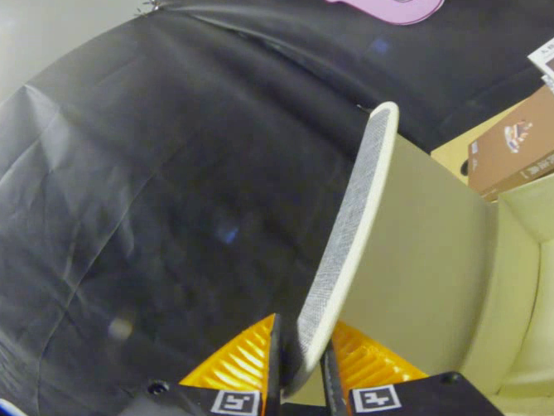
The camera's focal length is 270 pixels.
How far does the surface at (91, 276) lie from the point of view of this shot?
It's roughly 418 millimetres from the lens.
Distance of the surface at (502, 224) from the lens?
It's 213 millimetres away.
The surface at (103, 316) is how far from the camera?
The surface at (103, 316) sits about 397 millimetres away.
Distance of the surface at (251, 304) from the lens?
Estimated at 513 millimetres.
What's the camera depth reading for the surface at (136, 270)?
458 millimetres or so.
Say the depth of the surface at (219, 226).
The surface at (219, 226) sits about 552 millimetres away.
